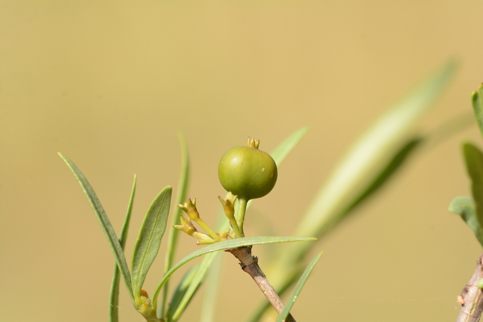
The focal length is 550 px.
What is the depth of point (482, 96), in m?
0.078
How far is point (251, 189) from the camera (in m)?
0.077
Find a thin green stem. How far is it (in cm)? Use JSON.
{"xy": [241, 214], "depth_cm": 7.8}
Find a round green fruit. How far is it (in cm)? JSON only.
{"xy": [247, 171], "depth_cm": 7.6}
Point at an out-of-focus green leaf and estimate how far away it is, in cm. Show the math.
Pixel: (177, 216)
Endpoints: (162, 316), (184, 136)
Size in pixels = sqrt((184 - 162)^2 + (316 - 136)^2) = 181 px
Real size ≈ 3.4 cm
Distance = focal length * real size / size in pixels = 550 * 3.4 / 181 = 10.3 cm
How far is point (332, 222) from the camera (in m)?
0.135
